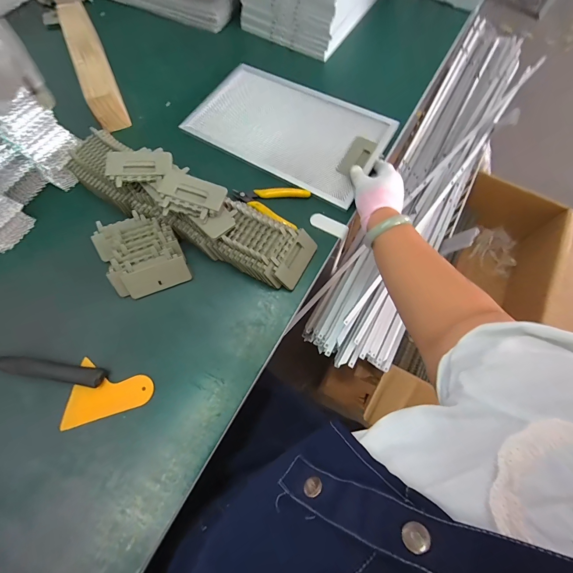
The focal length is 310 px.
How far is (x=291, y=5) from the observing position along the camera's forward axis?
1.927ft

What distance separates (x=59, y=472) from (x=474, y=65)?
1.230m

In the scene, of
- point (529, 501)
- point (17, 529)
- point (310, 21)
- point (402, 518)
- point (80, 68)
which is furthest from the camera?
point (310, 21)

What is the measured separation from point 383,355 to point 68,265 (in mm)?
550

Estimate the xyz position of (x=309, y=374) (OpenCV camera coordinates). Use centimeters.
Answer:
(8.9, 34.2, 118.8)

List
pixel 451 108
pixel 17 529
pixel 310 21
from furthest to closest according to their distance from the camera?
1. pixel 451 108
2. pixel 310 21
3. pixel 17 529

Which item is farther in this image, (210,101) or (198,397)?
(210,101)

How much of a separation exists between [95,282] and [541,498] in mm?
538

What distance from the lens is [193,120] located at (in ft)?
1.833

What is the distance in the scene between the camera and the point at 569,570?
0.130 meters

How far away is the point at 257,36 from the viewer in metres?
0.665

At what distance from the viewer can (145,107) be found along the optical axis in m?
0.582

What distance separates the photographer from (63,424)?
0.376 metres

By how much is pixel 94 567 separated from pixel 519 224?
1080 mm

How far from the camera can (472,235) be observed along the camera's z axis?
1.947 feet

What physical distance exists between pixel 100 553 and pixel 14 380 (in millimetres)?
231

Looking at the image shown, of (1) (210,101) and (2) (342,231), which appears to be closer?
(2) (342,231)

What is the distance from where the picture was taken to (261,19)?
24.98 inches

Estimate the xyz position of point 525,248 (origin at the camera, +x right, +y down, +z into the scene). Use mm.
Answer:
(663, -106, 851)

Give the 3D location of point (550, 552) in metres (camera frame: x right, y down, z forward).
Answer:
(0.118, 0.119, 0.137)

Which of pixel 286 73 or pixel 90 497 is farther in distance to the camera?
pixel 286 73

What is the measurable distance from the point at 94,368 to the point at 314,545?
336 mm

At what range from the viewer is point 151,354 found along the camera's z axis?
418 millimetres
